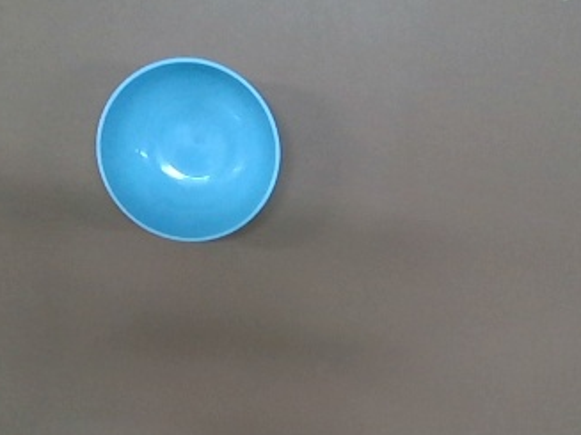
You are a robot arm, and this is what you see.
1. With the gripper camera fixed, should the blue bowl near <187, 132> be shifted right or left to centre it horizontally?
right
2. Is the blue bowl near <187, 132> under 0.07 metres wide?
no
